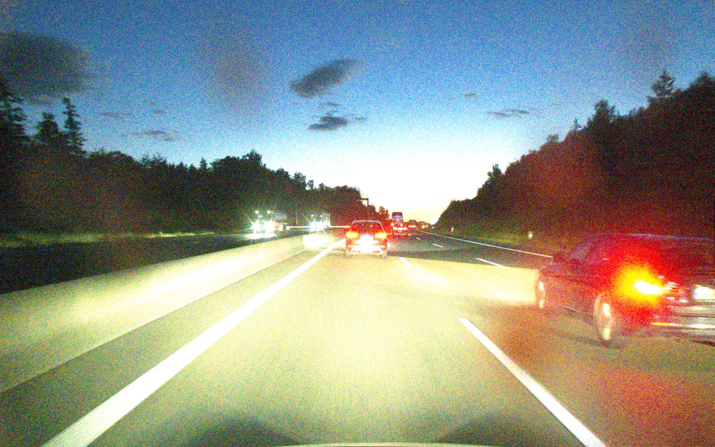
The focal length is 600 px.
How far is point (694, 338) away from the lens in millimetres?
5738

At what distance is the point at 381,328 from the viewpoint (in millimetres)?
8824

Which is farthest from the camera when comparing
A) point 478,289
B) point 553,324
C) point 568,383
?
point 478,289

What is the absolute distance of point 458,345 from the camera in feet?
25.2

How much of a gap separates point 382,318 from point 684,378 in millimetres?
4709

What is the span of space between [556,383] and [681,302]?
148 cm

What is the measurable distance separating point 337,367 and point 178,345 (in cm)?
218

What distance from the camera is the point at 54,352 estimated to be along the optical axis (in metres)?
6.18

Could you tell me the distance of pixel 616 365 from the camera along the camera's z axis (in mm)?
6735

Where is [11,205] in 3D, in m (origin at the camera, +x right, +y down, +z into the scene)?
(-46.82, -1.83, 79.93)

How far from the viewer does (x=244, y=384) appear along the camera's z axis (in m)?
5.73

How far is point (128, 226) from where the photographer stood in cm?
6827

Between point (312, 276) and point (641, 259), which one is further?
point (312, 276)

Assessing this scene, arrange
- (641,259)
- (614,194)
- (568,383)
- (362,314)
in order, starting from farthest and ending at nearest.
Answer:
(614,194) → (362,314) → (641,259) → (568,383)

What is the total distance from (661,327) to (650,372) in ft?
1.53

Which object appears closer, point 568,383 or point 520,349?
point 568,383

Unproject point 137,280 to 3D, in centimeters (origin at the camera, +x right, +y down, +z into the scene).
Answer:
(-334, 85, 889)

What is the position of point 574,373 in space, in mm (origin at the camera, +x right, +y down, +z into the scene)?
(2217, 1533, 6305)

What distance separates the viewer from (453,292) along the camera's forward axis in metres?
13.8

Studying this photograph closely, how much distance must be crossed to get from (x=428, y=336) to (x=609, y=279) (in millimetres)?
2455

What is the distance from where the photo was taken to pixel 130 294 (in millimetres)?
8606

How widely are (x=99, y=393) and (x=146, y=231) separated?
69.0 metres

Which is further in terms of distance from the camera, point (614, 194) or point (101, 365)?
point (614, 194)
